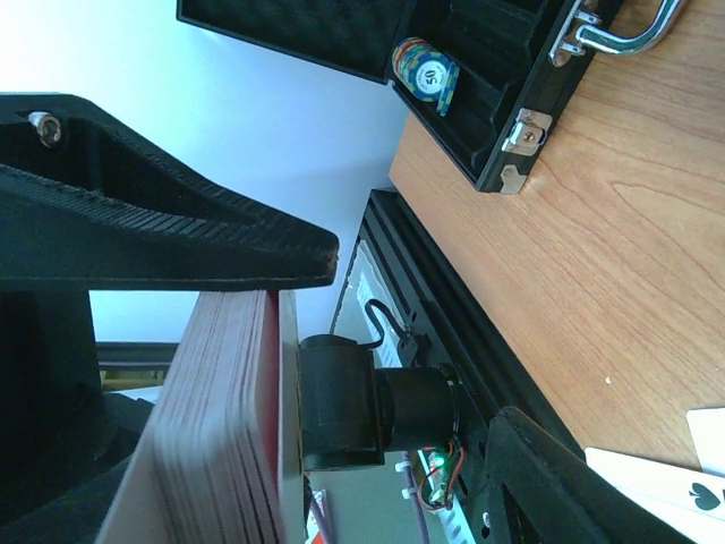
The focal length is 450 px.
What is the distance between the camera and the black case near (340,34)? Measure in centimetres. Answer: 42.0 centimetres.
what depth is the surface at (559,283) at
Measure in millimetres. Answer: 262 millimetres.
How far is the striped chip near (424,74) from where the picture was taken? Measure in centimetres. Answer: 37.4 centimetres.
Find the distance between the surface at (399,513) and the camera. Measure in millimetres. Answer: 428 millimetres.
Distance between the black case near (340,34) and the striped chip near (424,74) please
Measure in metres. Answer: 0.105 metres.
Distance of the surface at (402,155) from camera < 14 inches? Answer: No.
